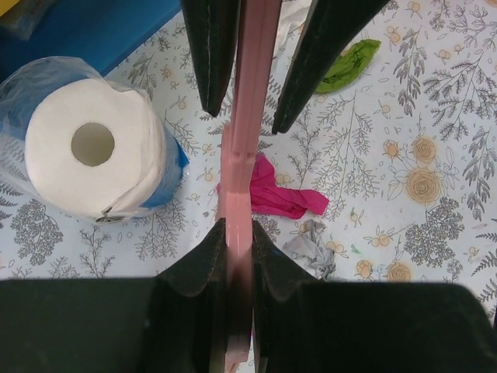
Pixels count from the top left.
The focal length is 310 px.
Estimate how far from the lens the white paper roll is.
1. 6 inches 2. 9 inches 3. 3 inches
2

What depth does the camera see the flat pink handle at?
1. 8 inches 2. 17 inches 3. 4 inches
3

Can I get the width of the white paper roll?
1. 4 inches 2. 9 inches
1

